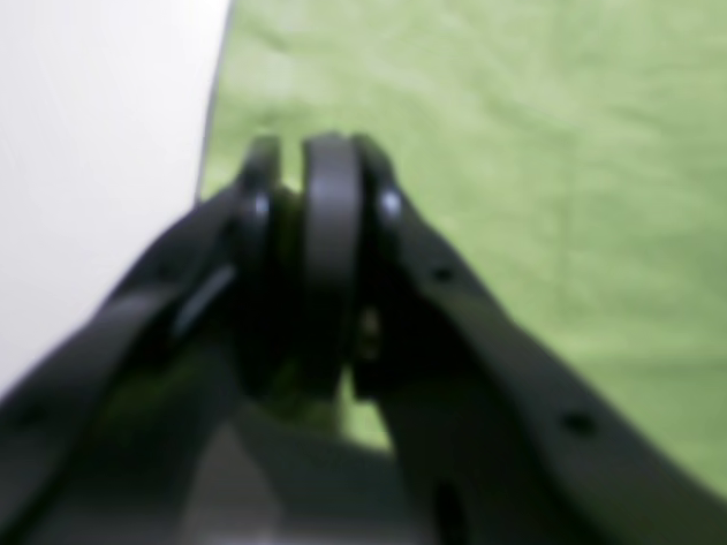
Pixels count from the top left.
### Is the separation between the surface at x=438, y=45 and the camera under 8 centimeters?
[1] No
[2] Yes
1

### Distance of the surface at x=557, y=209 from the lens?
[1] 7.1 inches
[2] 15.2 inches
1

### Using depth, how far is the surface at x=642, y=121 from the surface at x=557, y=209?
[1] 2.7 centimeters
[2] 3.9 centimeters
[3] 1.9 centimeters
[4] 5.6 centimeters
2

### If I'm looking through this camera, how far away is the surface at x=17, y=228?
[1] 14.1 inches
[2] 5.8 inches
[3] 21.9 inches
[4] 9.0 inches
2

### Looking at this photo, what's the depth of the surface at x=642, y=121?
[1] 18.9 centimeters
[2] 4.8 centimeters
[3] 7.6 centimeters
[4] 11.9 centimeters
1

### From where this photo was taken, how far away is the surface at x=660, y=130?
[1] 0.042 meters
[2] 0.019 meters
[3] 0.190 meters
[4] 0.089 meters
3

